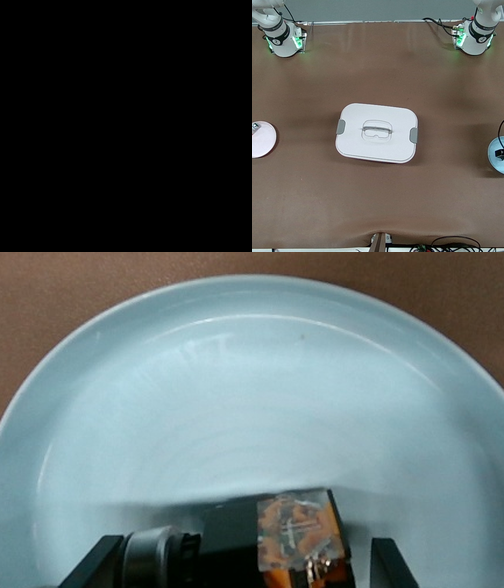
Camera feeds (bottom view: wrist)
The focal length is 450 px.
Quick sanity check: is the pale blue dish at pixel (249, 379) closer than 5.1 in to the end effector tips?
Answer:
Yes
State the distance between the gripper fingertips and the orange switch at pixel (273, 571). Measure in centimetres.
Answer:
4.6 cm
